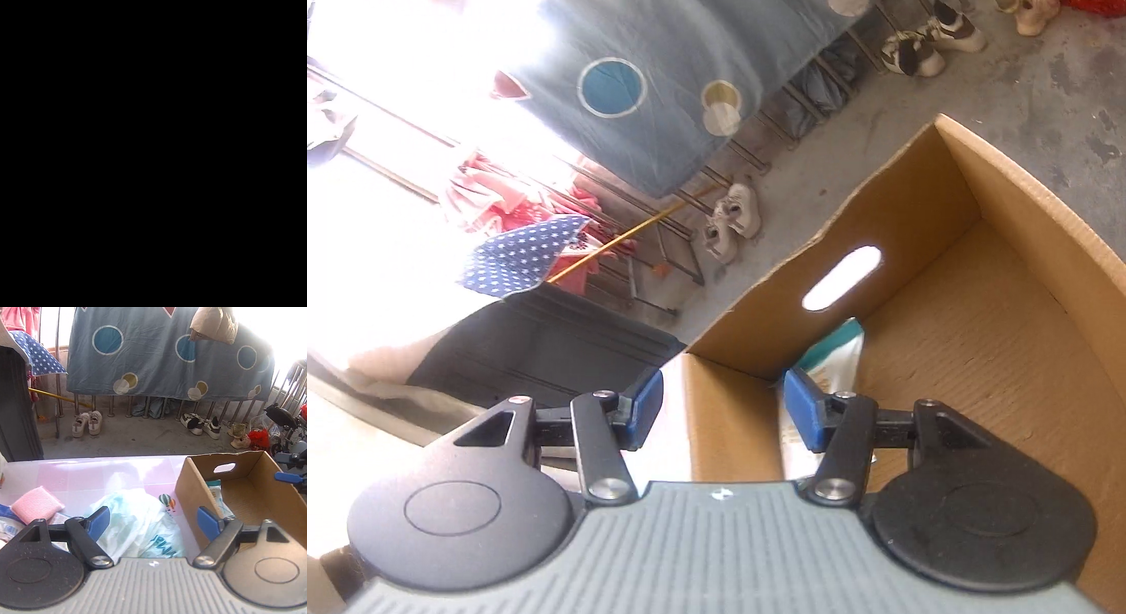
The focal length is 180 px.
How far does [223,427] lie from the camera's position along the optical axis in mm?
1666

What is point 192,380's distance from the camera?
1.28m

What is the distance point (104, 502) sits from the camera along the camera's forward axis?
0.32 meters

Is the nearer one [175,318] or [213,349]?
[175,318]

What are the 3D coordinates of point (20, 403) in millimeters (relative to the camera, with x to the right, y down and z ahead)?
(-557, -247, 557)

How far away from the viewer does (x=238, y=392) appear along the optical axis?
138.3 centimetres

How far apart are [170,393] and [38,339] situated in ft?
3.86

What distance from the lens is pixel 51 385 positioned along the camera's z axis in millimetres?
1183

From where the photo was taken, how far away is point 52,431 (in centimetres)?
118.8

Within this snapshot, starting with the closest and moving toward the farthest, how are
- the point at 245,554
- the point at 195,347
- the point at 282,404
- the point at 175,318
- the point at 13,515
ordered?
the point at 245,554 < the point at 13,515 < the point at 175,318 < the point at 195,347 < the point at 282,404

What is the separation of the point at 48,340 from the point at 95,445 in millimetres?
935

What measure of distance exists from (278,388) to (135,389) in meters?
1.49

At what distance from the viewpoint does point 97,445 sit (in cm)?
119.0

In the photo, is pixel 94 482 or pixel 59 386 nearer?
pixel 94 482

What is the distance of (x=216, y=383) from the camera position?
4.302 ft

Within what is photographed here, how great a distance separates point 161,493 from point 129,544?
21.9 centimetres

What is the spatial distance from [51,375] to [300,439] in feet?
8.25

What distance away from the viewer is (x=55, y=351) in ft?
3.23

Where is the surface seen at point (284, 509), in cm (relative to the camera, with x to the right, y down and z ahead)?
(38.8, 14.1, 40.1)

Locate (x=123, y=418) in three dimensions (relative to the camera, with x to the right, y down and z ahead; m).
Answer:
(-0.259, -0.363, 1.468)

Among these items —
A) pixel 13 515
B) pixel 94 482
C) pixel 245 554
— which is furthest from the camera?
pixel 94 482

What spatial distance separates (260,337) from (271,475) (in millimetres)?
1319

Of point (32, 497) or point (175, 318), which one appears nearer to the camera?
point (32, 497)
